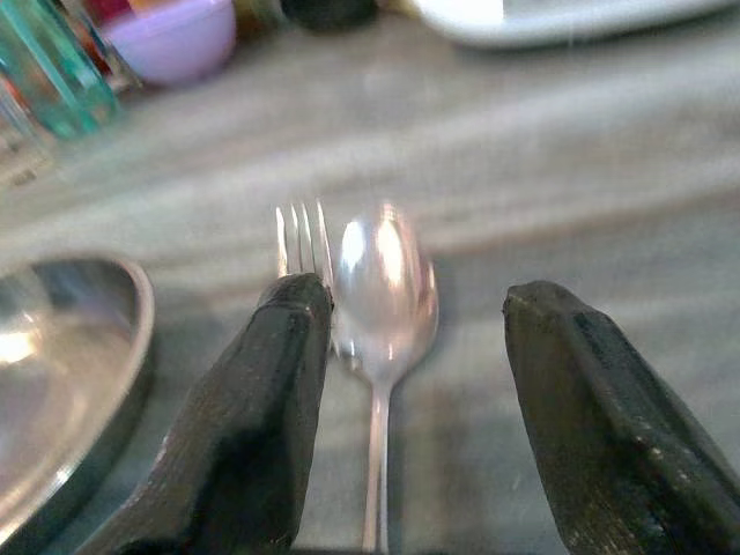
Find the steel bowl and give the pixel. column 58, row 370
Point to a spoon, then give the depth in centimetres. column 382, row 290, 16.4 centimetres
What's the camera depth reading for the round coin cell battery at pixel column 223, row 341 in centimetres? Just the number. can't see any round coin cell battery
